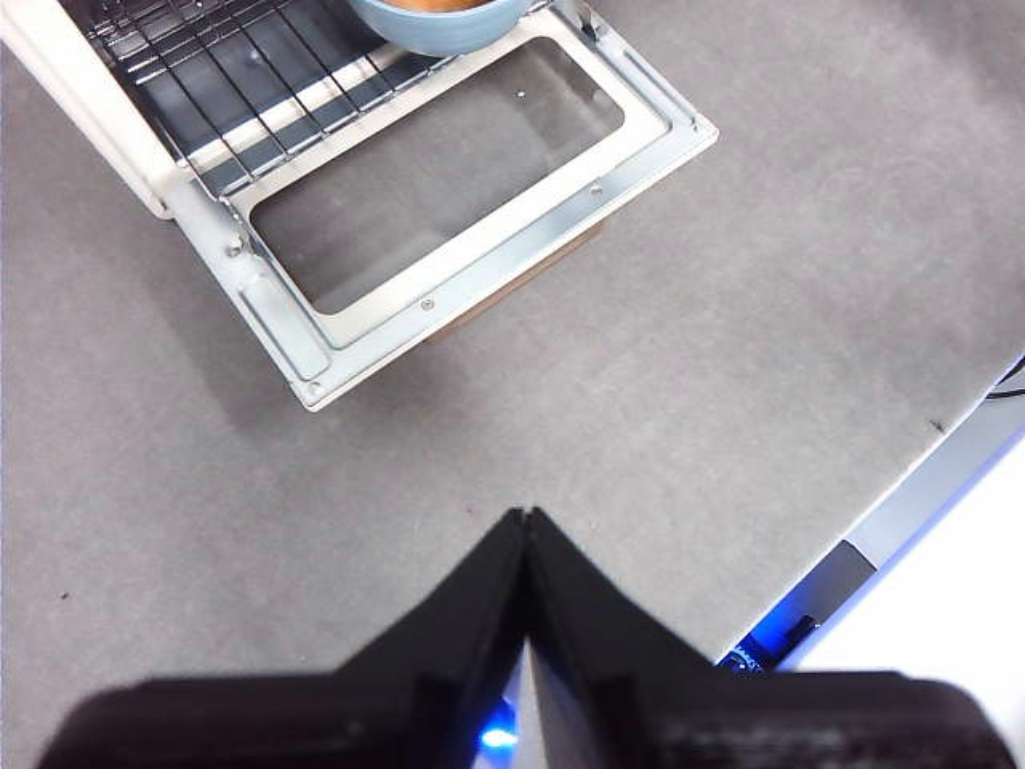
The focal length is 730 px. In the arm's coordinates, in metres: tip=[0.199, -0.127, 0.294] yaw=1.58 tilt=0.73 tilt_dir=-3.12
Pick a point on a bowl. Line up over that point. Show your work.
Bowl: at (433, 32)
Where the gripper would land: (535, 636)
Gap right in the picture ≈ -0.048 m
Gap up in the picture ≈ 0.286 m
Picture right, in the arm's axes = (cos(yaw), sin(yaw)) = (cos(1.58), sin(1.58)) = (-0.009, 1.000)
Picture up, in the arm's axes = (-sin(yaw), cos(yaw)) = (-1.000, -0.009)
Move = gap right · picture right + gap up · picture up = -0.048 · (-0.009, 1.000) + 0.286 · (-1.000, -0.009) = (-0.286, -0.051) m
Target = tip + move = (0.199, -0.127) + (-0.286, -0.051) = (-0.087, -0.178) m
Length of the move = √((-0.286)² + (-0.051)²) = 0.291 m
Lined up before the move (within 0.02 m)? 0.291 ≥ 0.02, so no
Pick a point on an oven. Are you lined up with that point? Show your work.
Oven: at (361, 185)
Where the gripper would land: (535, 636)
Gap right in the picture ≈ -0.110 m
Gap up in the picture ≈ 0.281 m
Picture right, in the arm's axes = (cos(yaw), sin(yaw)) = (cos(1.58), sin(1.58)) = (-0.009, 1.000)
Picture up, in the arm's axes = (-sin(yaw), cos(yaw)) = (-1.000, -0.009)
Move = gap right · picture right + gap up · picture up = -0.110 · (-0.009, 1.000) + 0.281 · (-1.000, -0.009) = (-0.280, -0.113) m
Target = tip + move = (0.199, -0.127) + (-0.280, -0.113) = (-0.081, -0.240) m
Length of the move = √((-0.280)² + (-0.113)²) = 0.302 m
Lined up (within 0.02 m)? 0.302 ≥ 0.02, so no
